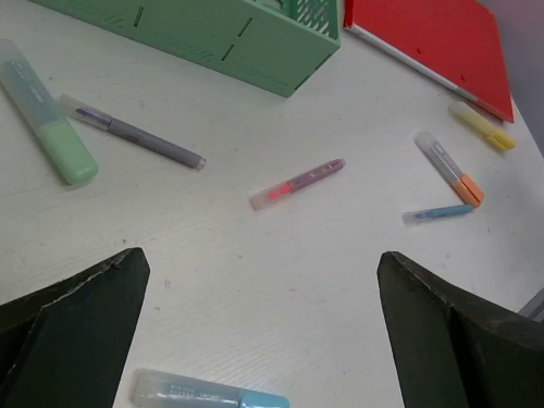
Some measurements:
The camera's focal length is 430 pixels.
From the tips of the fingers, how far is it to the pink pen near (289, 186)? Roughly is fine. Answer: 25 cm.
Robot, how far forward along the tool axis is the green highlighter near (58, 136) from your fingertips? Roughly is fine. Answer: 15 cm.
Distance from the end of the fingers to the blue-capped highlighter near (164, 392), please. Roughly is fine. Answer: 20 cm.
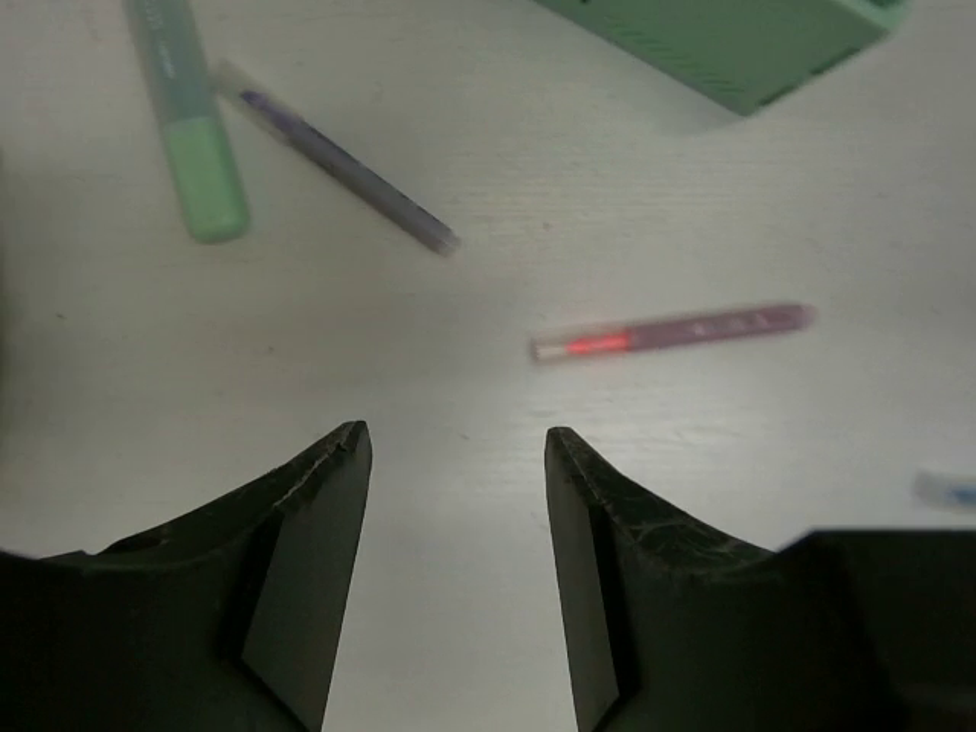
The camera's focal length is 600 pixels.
From the tips of the fingers, how far is it to the green highlighter near (163, 29)? Roughly is fine. Answer: 22 cm.
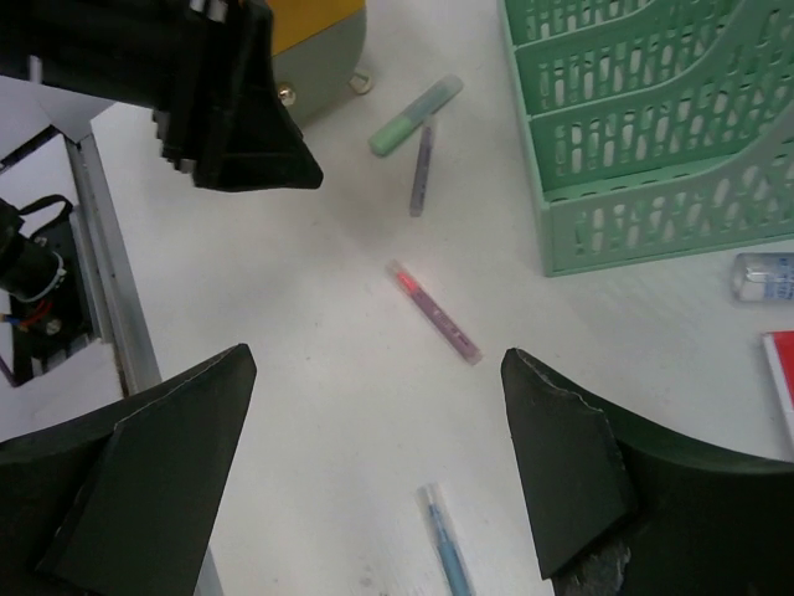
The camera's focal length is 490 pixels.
From the tips of the fingers, how far is it to the green highlighter near (385, 142)? Roughly is fine. Answer: 39 cm.
